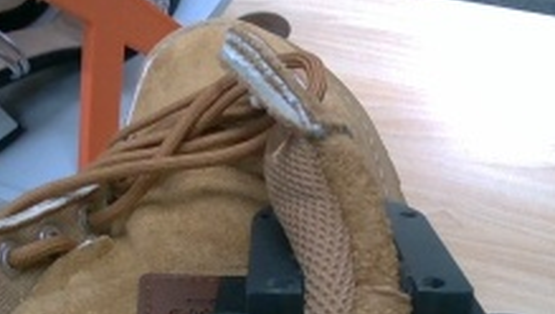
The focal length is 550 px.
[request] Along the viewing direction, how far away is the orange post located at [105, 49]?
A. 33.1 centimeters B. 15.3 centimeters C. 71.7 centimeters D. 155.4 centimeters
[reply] A
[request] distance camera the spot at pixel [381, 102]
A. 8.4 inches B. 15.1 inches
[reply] B
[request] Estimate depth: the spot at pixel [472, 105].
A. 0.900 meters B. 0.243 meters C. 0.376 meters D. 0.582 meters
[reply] C
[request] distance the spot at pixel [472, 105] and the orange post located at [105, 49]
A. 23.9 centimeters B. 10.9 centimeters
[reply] A
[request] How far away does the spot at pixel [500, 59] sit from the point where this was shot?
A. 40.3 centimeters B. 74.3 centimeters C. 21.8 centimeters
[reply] A
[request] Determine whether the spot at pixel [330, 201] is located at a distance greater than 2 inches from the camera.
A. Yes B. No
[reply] A
